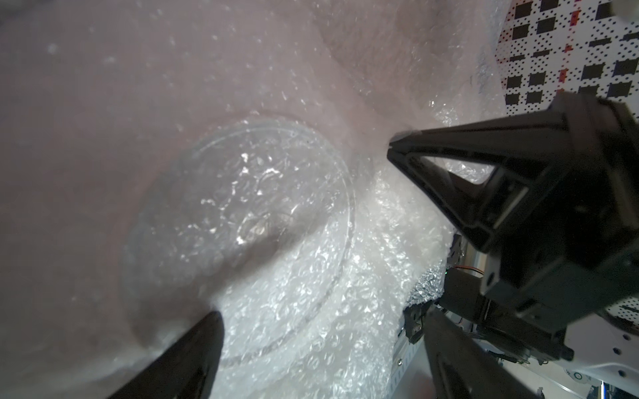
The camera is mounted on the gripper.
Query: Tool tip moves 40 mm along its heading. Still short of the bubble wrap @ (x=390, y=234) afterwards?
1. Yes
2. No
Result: 1
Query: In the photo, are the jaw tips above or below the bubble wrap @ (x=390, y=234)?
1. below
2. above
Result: 1
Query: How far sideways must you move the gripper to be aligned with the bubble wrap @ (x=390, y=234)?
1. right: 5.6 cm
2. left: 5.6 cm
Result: 1
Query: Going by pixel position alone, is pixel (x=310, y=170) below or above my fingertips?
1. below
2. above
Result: 2
